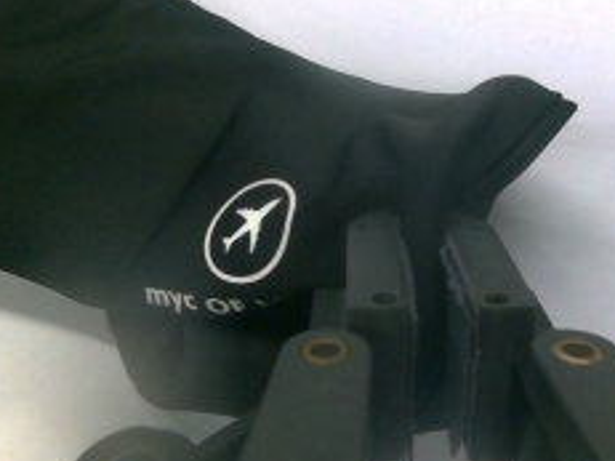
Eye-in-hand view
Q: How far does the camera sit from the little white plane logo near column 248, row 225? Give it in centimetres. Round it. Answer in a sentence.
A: Seen from the camera, the little white plane logo near column 248, row 225 lies at a depth of 13 centimetres.
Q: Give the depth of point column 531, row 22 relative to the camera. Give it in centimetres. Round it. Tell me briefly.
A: Point column 531, row 22 is at a depth of 17 centimetres.
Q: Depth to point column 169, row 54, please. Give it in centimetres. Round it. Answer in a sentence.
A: The estimated depth of point column 169, row 54 from the camera is 17 centimetres.
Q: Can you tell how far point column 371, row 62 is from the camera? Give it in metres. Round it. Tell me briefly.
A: Point column 371, row 62 is at a depth of 0.18 metres.
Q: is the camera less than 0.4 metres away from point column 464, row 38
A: Yes
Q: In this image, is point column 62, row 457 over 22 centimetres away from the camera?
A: No
